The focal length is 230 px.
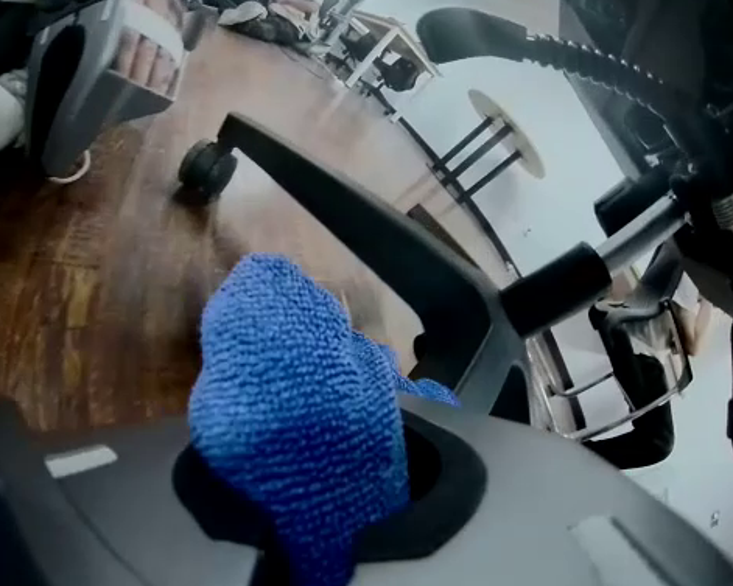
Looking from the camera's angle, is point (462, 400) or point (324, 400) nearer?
point (324, 400)

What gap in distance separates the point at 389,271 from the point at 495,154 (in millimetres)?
2653

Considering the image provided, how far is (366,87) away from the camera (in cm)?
234.0

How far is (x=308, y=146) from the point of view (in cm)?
49.8

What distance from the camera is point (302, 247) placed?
30.7 cm

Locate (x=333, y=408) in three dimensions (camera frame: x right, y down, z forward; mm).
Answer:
(-9, 35, 67)

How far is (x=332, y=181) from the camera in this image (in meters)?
0.180

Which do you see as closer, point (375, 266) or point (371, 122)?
point (375, 266)

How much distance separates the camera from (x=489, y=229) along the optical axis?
226.9cm

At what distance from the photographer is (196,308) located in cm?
17.3

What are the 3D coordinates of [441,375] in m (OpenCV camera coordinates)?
(0.048, 0.052, 0.146)

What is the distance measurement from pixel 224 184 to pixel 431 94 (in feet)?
10.736

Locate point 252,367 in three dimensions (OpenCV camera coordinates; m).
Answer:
(-0.032, 0.022, 0.062)

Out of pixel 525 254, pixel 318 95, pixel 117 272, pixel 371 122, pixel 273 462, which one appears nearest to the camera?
pixel 273 462

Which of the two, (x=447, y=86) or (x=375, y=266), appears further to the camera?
(x=447, y=86)

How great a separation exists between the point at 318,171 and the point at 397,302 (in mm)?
273

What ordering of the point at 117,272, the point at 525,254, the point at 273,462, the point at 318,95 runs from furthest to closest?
the point at 525,254 → the point at 318,95 → the point at 117,272 → the point at 273,462

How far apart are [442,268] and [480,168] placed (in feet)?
8.460

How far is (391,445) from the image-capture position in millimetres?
71

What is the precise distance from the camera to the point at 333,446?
0.209 ft

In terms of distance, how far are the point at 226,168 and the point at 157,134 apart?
0.487ft

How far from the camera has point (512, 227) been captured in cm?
218.4

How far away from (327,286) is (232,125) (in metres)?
0.222
